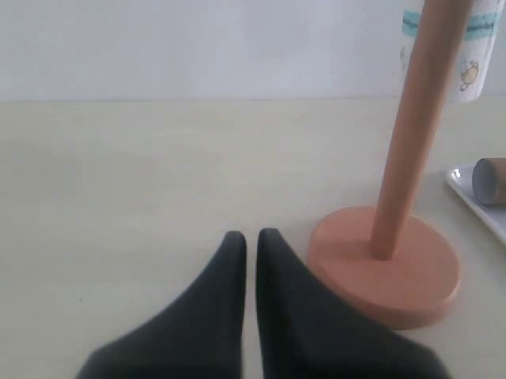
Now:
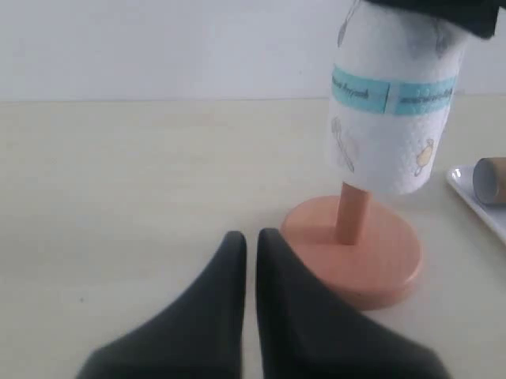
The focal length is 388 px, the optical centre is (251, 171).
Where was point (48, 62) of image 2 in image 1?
[46, 62]
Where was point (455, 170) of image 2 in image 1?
[454, 171]
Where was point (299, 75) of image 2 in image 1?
[298, 75]
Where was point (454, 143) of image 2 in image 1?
[453, 143]
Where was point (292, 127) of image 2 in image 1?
[291, 127]
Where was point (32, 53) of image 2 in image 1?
[30, 53]
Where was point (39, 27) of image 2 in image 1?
[37, 26]
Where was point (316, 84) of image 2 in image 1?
[315, 84]
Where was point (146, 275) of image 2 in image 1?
[145, 276]
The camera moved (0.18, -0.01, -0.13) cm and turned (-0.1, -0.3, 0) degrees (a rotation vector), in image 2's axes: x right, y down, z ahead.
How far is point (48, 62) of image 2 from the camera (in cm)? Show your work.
Same point in image 1: (46, 62)
Lens distortion: small
Without the rotation = (46, 62) rotated by (0.1, 0.3, 0) degrees = (48, 62)
Parallax in x = 48 - 48 = 0 px, too small to triangulate
Depth ≈ 64.6 cm
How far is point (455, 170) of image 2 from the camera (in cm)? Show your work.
Same point in image 1: (454, 171)
Lens distortion: small
Without the rotation = (454, 171) rotated by (0.1, 0.3, 0) degrees = (457, 170)
Parallax in x = 457 - 455 = 2 px, too small to triangulate
Depth ≈ 46.9 cm
